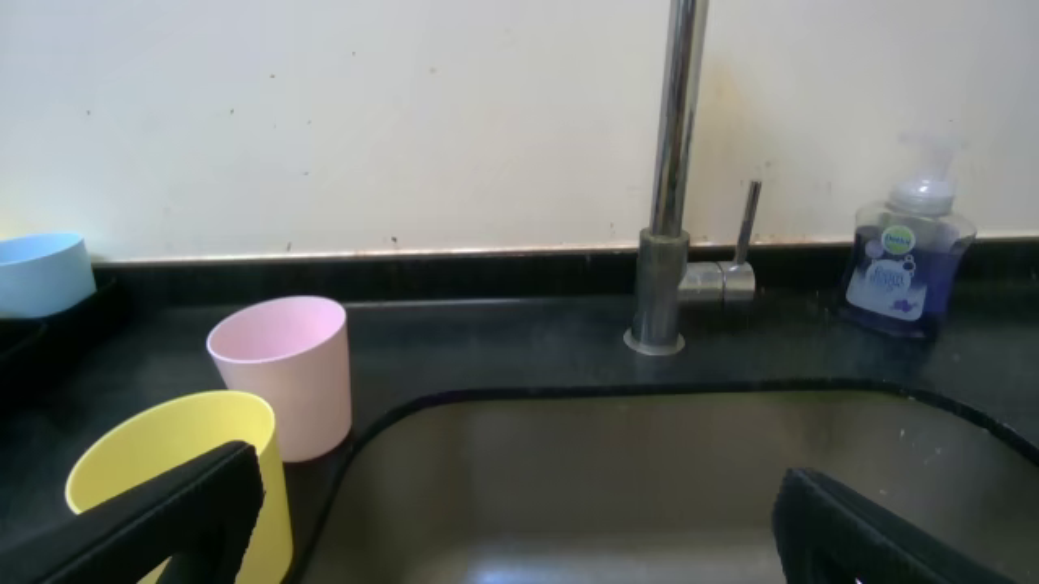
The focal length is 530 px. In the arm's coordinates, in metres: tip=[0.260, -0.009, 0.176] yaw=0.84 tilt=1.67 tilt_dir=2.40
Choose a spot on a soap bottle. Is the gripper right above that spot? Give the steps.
Soap bottle: at (914, 236)
Spot straight below the gripper: below the picture
Gap right in the picture ≈ 0.246 m
Gap up in the picture ≈ 0.277 m
Picture right, in the arm's axes = (cos(yaw), sin(yaw)) = (cos(0.84), sin(0.84)) = (0.667, 0.745)
Picture up, in the arm's axes = (-sin(yaw), cos(yaw)) = (-0.745, 0.667)
Move = gap right × picture right + gap up × picture up = 0.246 × (0.667, 0.745) + 0.277 × (-0.745, 0.667) = (-0.042, 0.368) m
Goal = tip + move = (0.260, -0.009) + (-0.042, 0.368) = (0.218, 0.359) m
Length of the move = √((-0.042)² + 0.368²) = 0.370 m
Lined up (within 0.02 m)? 0.370 ≥ 0.02, so no
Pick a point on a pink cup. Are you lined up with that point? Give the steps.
Pink cup: at (265, 341)
Spot straight below the gripper: below the picture
Gap right in the picture ≈ -0.175 m
Gap up in the picture ≈ 0.187 m
Picture right, in the arm's axes = (cos(yaw), sin(yaw)) = (cos(0.84), sin(0.84)) = (0.667, 0.745)
Picture up, in the arm's axes = (-sin(yaw), cos(yaw)) = (-0.745, 0.667)
Move = gap right × picture right + gap up × picture up = -0.175 × (0.667, 0.745) + 0.187 × (-0.745, 0.667) = (-0.256, -0.006) m
Goal = tip + move = (0.260, -0.009) + (-0.256, -0.006) = (0.004, -0.015) m
Length of the move = √((-0.256)² + (-0.006)²) = 0.256 m
Lined up (within 0.02 m)? 0.256 ≥ 0.02, so no
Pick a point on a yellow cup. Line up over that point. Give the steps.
Yellow cup: at (189, 424)
Spot straight below the gripper: below the picture
Gap right in the picture ≈ -0.169 m
Gap up in the picture ≈ 0.106 m
Picture right, in the arm's axes = (cos(yaw), sin(yaw)) = (cos(0.84), sin(0.84)) = (0.667, 0.745)
Picture up, in the arm's axes = (-sin(yaw), cos(yaw)) = (-0.745, 0.667)
Move = gap right × picture right + gap up × picture up = -0.169 × (0.667, 0.745) + 0.106 × (-0.745, 0.667) = (-0.192, -0.055) m
Goal = tip + move = (0.260, -0.009) + (-0.192, -0.055) = (0.068, -0.064) m
Length of the move = √((-0.192)² + (-0.055)²) = 0.200 m
Lined up already (within 0.02 m)? 0.200 ≥ 0.02, so no
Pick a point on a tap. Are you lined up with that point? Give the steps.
Tap: at (676, 283)
Spot straight below the gripper: below the picture
Gap right in the picture ≈ 0.083 m
Gap up in the picture ≈ 0.250 m
Picture right, in the arm's axes = (cos(yaw), sin(yaw)) = (cos(0.84), sin(0.84)) = (0.667, 0.745)
Picture up, in the arm's axes = (-sin(yaw), cos(yaw)) = (-0.745, 0.667)
Move = gap right × picture right + gap up × picture up = 0.083 × (0.667, 0.745) + 0.250 × (-0.745, 0.667) = (-0.131, 0.229) m
Goal = tip + move = (0.260, -0.009) + (-0.131, 0.229) = (0.129, 0.220) m
Length of the move = √((-0.131)² + 0.229²) = 0.264 m
Lined up (within 0.02 m)? 0.264 ≥ 0.02, so no
